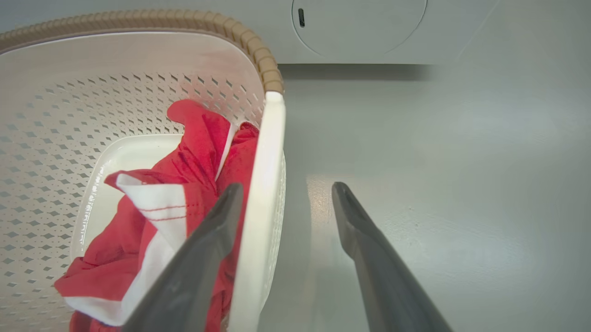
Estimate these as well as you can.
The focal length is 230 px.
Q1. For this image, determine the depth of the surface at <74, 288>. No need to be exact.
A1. 6 in

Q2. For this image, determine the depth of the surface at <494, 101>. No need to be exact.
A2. 10 in

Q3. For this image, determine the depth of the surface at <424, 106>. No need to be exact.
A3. 10 in

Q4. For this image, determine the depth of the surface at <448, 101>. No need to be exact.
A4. 10 in

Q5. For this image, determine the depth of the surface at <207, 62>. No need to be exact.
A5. 6 in

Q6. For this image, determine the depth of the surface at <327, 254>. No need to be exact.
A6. 9 in

